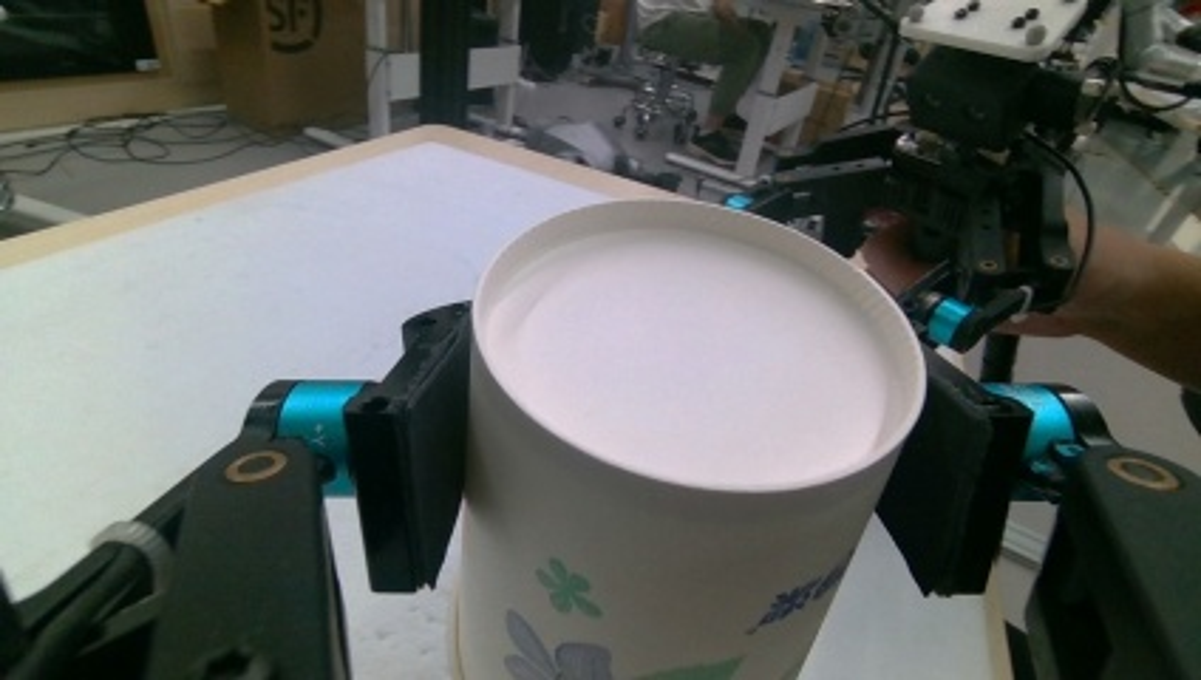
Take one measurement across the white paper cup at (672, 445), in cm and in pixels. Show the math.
True size ≈ 5.3 cm
Opposite edges: (472, 434), (894, 458)
Size in the image = √((894 - 472)² + (458 - 434)²) = 423 px
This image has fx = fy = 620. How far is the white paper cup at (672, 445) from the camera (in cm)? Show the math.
Depth = focal length · true size / size in the image = 620 · 5.3 / 423 = 7.8 cm
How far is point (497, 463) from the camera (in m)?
0.081
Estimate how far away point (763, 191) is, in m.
0.268
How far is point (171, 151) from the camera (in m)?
2.052
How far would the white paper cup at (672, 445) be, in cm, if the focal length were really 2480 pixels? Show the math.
Depth = focal length · true size / size in the image = 2480 · 5.3 / 423 = 31.1 cm
